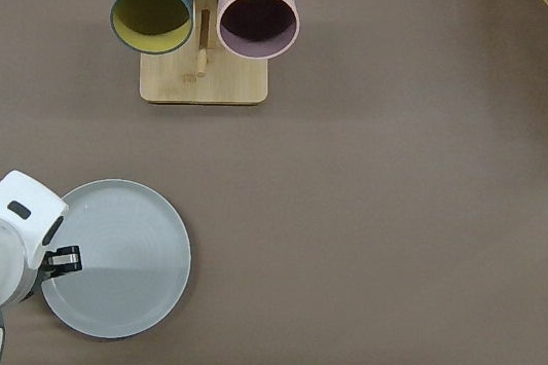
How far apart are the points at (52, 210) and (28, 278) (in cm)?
6.5
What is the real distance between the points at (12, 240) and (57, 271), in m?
0.183
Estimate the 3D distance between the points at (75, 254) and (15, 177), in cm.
13.5
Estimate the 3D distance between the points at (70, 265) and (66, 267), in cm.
0.7
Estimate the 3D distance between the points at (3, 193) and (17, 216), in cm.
2.6
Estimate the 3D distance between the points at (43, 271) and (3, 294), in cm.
10.3
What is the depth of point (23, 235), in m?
0.638
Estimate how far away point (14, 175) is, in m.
0.661
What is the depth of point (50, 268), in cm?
73.5
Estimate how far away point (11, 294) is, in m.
0.621
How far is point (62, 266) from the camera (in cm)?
76.5
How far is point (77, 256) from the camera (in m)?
0.762
